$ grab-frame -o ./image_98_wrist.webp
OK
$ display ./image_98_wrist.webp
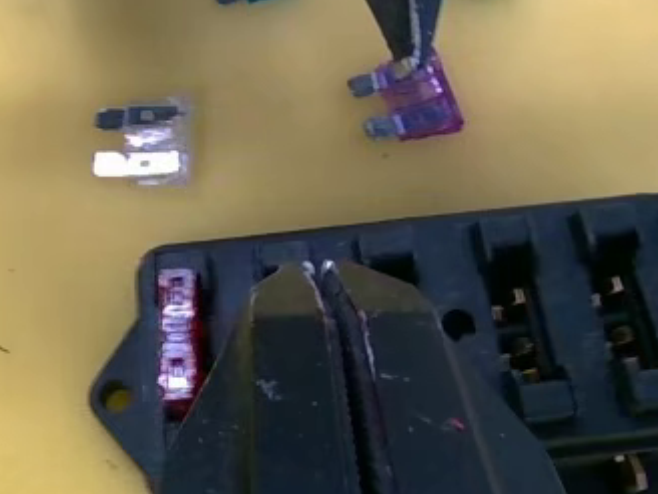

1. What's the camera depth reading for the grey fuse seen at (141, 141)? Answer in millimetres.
It's 148 millimeters away.
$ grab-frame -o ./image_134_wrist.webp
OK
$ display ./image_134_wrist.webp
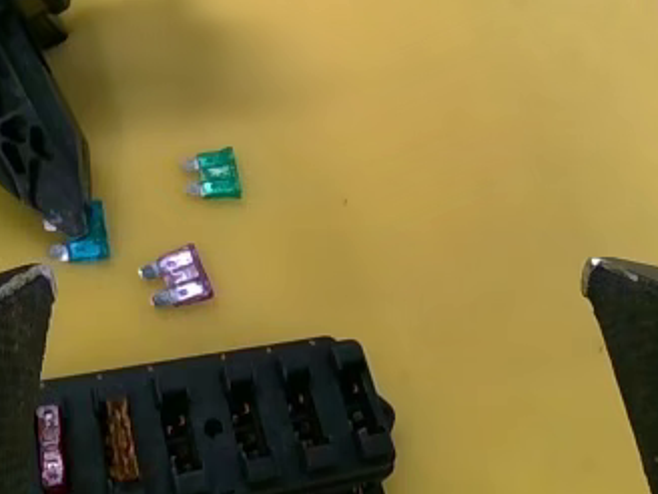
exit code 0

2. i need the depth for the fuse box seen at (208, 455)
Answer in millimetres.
Roughly 187 millimeters.
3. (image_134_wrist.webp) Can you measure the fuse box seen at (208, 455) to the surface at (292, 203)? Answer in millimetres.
Straight line: 102 millimeters.
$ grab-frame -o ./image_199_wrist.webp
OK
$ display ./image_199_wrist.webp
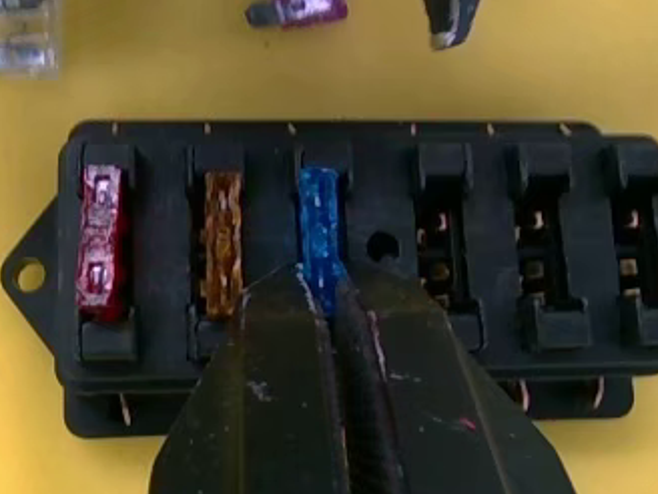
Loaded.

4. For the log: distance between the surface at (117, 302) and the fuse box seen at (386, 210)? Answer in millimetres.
They're about 42 millimeters apart.
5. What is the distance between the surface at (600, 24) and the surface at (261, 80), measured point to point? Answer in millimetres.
That's roughly 67 millimeters.
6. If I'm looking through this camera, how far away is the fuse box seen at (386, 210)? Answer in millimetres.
It's about 122 millimeters away.
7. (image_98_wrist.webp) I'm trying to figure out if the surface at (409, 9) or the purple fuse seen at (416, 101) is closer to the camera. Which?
The surface at (409, 9) is the nearer one.
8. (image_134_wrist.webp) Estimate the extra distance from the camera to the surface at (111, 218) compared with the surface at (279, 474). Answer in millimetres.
I'd say 51 millimeters.
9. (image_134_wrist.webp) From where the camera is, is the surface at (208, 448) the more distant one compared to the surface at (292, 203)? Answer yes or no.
No.
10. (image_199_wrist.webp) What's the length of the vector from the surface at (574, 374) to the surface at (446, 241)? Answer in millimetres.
I get 27 millimeters.
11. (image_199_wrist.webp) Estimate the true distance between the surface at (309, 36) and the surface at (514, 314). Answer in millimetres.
Straight line: 64 millimeters.
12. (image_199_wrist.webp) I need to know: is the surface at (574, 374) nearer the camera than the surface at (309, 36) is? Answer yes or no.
Yes.
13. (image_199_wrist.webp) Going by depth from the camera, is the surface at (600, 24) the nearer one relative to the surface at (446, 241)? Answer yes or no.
No.
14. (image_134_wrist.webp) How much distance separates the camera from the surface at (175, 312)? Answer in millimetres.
About 232 millimeters from the camera.
